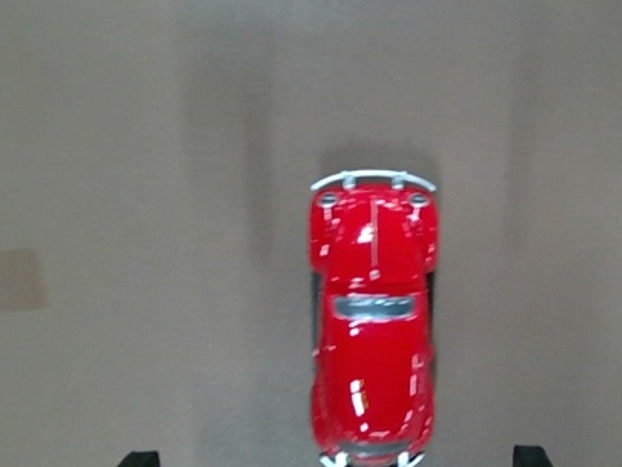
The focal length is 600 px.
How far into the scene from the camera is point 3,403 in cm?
24.1

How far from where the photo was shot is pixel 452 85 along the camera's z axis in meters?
0.209

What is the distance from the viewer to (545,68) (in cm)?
20.6

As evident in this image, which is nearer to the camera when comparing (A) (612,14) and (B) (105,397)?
(A) (612,14)

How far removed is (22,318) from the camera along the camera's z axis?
0.769 ft

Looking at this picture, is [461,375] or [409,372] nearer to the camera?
[409,372]

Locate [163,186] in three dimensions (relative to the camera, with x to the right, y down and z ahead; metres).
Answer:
(-0.053, -0.017, 0.222)

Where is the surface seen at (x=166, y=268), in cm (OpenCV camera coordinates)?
(-5.3, 1.3, 22.8)

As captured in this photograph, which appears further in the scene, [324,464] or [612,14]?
[324,464]

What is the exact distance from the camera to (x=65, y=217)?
0.226m

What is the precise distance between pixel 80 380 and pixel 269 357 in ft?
0.239

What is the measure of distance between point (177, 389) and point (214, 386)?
0.047 ft

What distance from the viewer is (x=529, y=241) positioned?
8.56 inches

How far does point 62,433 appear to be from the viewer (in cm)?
24.2

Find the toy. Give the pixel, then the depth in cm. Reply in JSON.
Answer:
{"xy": [370, 326], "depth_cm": 19.4}

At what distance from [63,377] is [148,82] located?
11.6 centimetres

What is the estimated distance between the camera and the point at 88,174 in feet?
0.731

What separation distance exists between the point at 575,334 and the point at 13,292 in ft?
0.702
